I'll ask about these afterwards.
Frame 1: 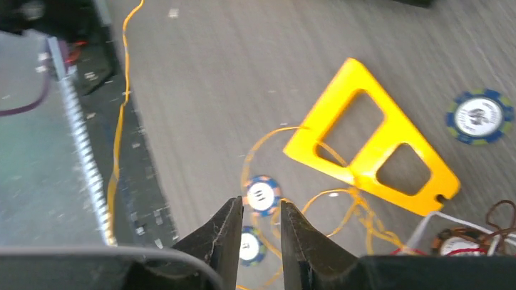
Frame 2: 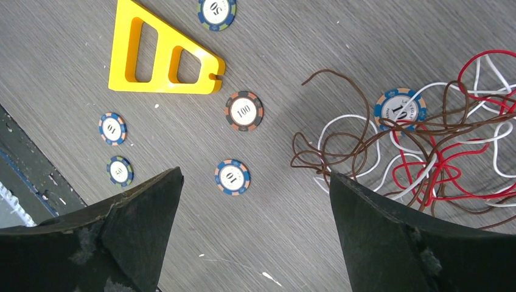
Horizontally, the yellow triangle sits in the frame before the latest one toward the right.
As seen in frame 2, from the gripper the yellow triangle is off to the left.
